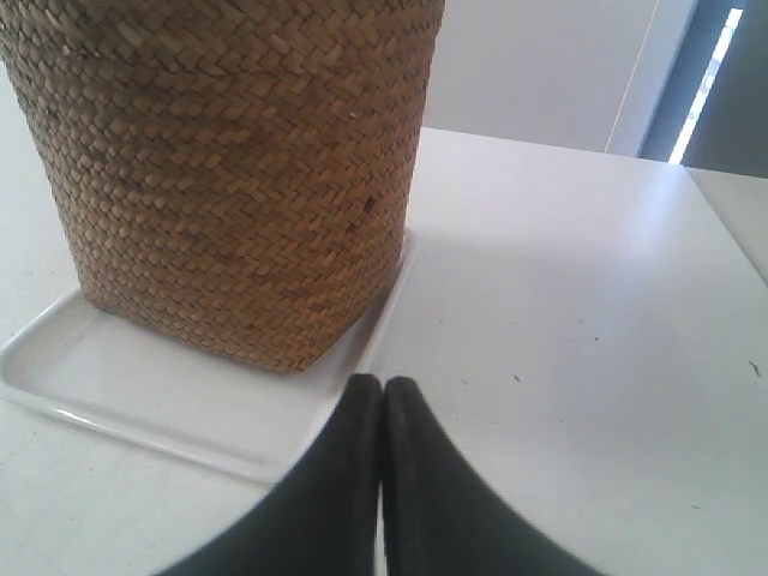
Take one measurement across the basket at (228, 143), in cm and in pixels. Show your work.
Real span ≈ 18.4 cm
Opposite edges: (52, 185), (408, 185)
Span in pixels = 408 - 52 = 356 px
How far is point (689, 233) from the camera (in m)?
0.523
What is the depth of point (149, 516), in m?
0.263
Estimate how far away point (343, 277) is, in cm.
32.1
